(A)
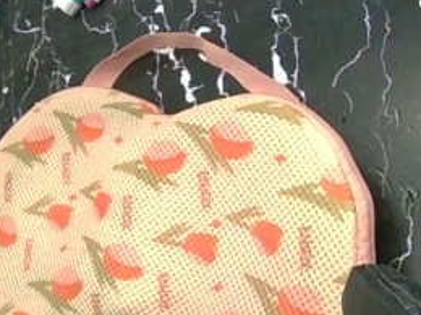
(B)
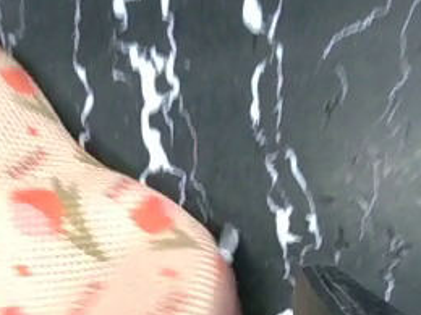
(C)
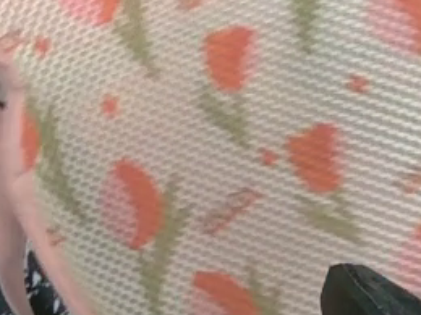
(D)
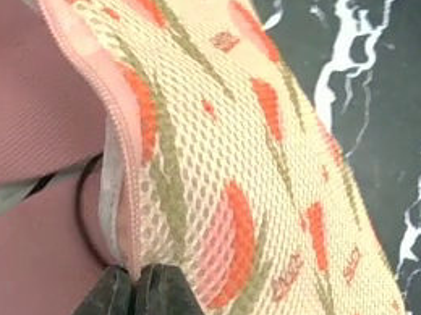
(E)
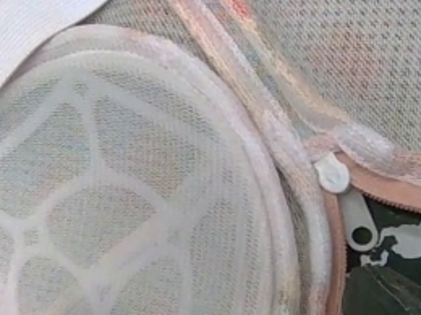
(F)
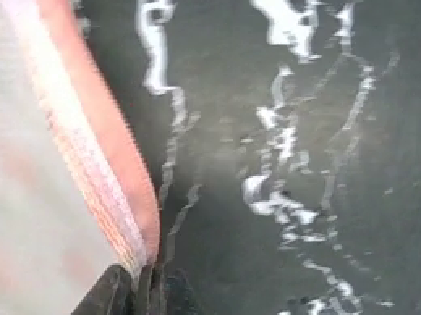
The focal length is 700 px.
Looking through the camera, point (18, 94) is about 27.5 cm away.
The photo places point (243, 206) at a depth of 28.5 cm.
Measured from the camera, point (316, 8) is 28.8 cm away.
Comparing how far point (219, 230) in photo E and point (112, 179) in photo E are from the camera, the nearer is point (219, 230) in photo E.
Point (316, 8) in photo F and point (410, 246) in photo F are 10.3 cm apart.
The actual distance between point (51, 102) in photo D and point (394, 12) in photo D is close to 15.9 cm.
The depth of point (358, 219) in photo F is 28.6 cm.
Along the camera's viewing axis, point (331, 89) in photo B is 30.2 cm out.
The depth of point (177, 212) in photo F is 28.4 cm.
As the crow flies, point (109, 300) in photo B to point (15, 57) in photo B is 16.0 cm.
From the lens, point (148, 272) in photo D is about 13.5 cm away.
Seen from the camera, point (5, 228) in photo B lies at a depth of 29.8 cm.
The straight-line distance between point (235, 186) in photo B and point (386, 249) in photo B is 7.0 cm.
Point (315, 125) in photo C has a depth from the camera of 23.0 cm.
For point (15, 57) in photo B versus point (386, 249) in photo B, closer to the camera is point (386, 249) in photo B.
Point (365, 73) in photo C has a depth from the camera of 22.8 cm.
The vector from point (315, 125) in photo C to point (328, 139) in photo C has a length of 0.6 cm.
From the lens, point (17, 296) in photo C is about 28.8 cm away.
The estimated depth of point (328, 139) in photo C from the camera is 23.0 cm.
